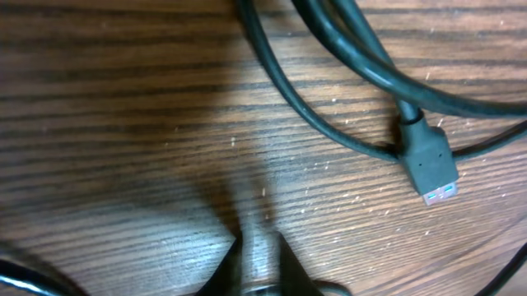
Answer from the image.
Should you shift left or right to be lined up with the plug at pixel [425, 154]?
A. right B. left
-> A. right
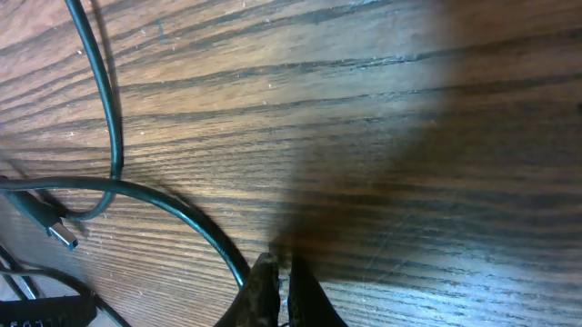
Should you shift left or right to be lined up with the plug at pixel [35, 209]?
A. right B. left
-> B. left
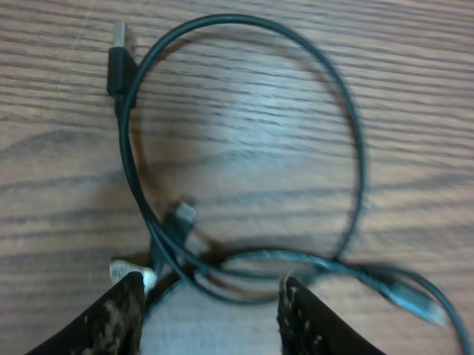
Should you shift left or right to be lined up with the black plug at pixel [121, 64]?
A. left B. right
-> A. left
